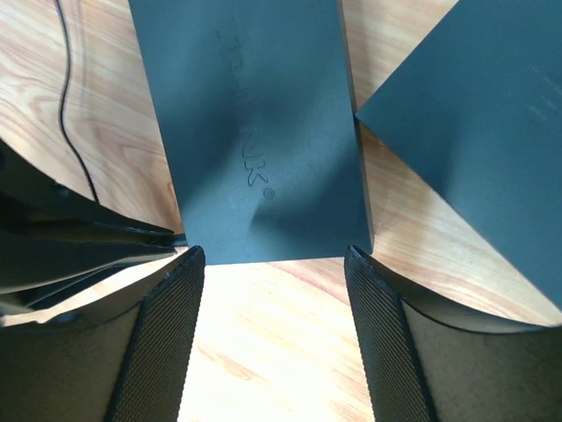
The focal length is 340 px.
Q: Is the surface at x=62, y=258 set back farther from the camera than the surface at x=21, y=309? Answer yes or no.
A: no
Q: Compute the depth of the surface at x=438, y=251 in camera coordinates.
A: approx. 175 mm
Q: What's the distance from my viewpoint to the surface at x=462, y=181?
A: approx. 139 mm
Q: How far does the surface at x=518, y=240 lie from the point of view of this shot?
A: approx. 138 mm
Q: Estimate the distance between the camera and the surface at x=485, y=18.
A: approx. 124 mm
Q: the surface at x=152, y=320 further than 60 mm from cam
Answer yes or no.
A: yes
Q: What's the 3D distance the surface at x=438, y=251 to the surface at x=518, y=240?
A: approx. 41 mm
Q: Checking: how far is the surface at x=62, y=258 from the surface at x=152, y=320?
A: approx. 78 mm
